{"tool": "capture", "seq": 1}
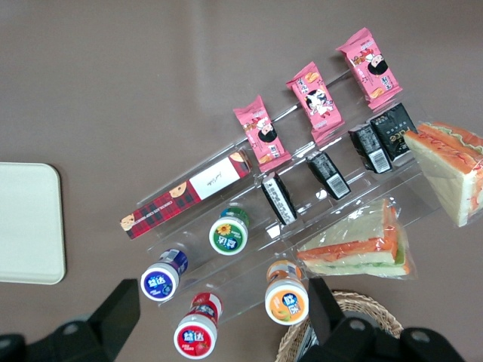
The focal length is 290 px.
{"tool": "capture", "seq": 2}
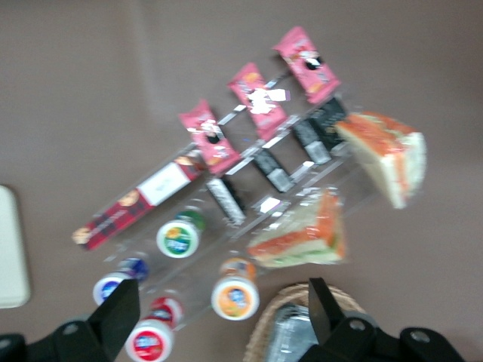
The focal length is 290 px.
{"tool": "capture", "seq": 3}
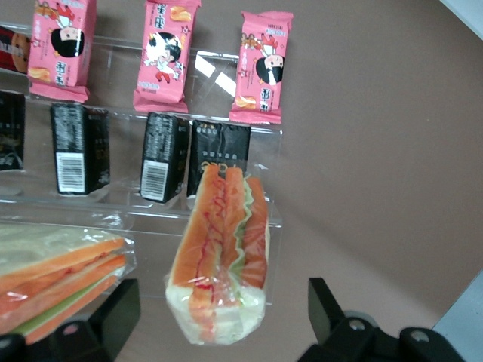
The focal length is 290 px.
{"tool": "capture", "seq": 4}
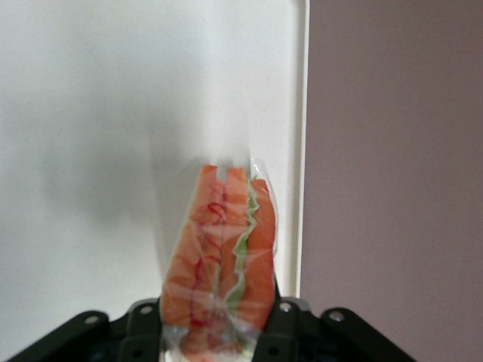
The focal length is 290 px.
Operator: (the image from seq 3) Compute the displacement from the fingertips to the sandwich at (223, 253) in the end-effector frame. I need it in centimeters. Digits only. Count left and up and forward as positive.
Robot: +0.1, +1.5, +0.2
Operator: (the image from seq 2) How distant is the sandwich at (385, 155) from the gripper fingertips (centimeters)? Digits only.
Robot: 24.6
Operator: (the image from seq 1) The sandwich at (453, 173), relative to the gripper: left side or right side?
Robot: right
